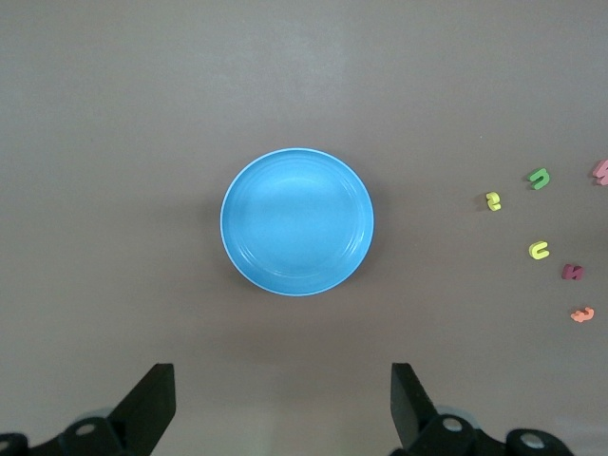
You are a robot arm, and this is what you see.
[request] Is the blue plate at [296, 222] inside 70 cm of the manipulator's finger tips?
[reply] yes
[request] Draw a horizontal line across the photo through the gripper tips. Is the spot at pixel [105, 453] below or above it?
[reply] below
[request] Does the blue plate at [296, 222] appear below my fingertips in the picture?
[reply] no
